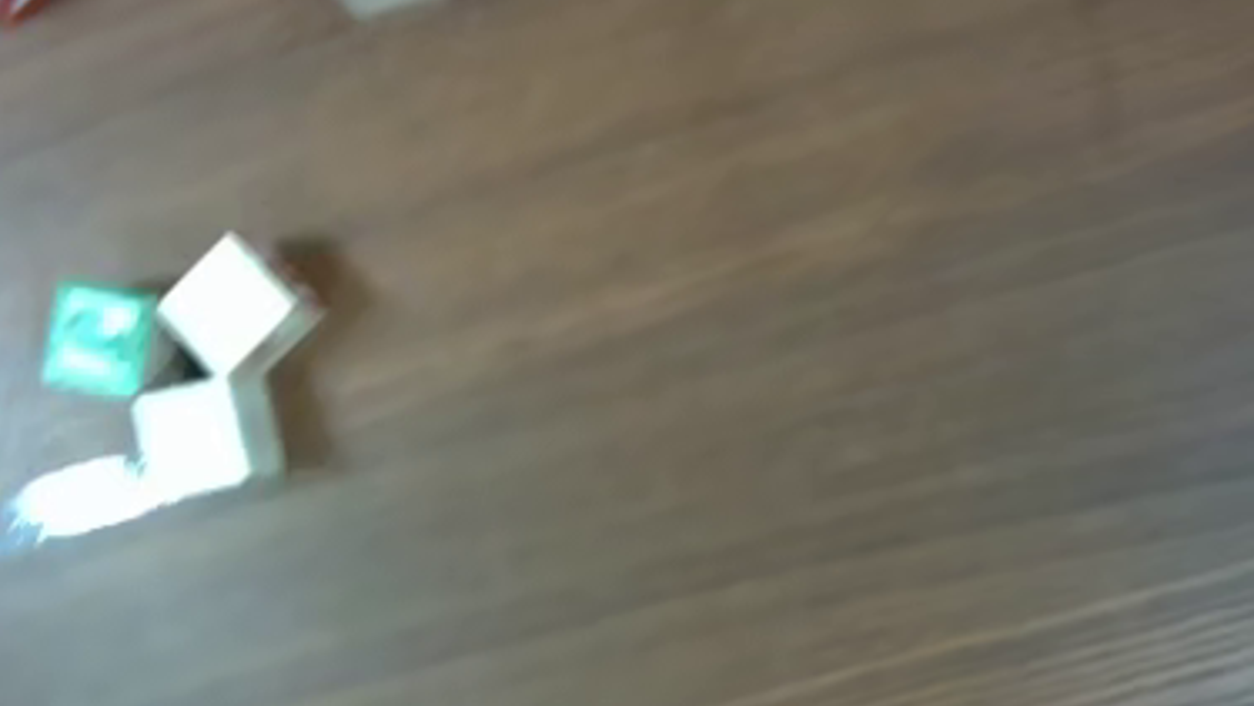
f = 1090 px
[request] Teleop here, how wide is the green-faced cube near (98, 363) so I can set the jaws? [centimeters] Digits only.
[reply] 3.1
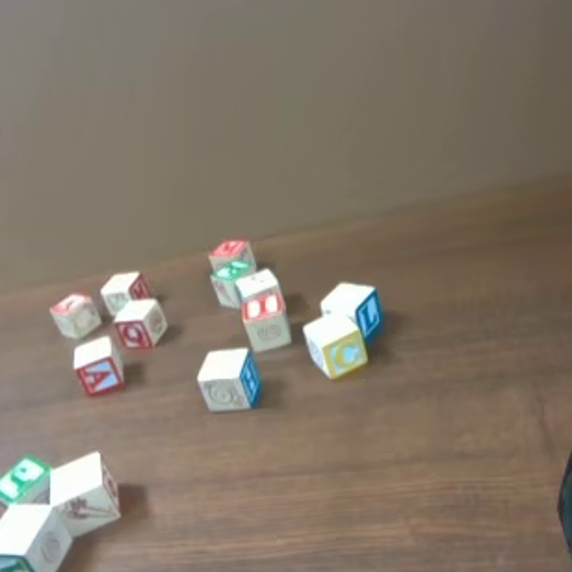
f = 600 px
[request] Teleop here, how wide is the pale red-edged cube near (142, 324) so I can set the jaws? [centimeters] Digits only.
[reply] 4.3
